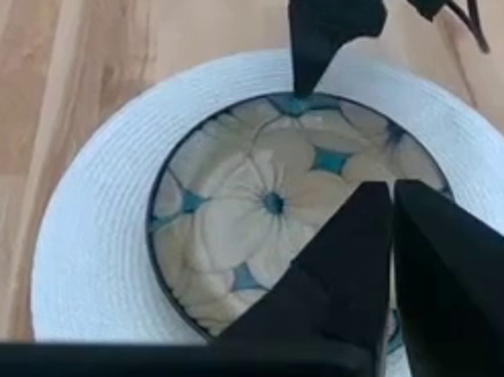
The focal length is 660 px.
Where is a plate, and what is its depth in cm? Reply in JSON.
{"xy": [268, 168], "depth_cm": 49.4}
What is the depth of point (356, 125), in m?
0.517
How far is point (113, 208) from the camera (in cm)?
47.1
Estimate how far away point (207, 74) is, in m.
0.559
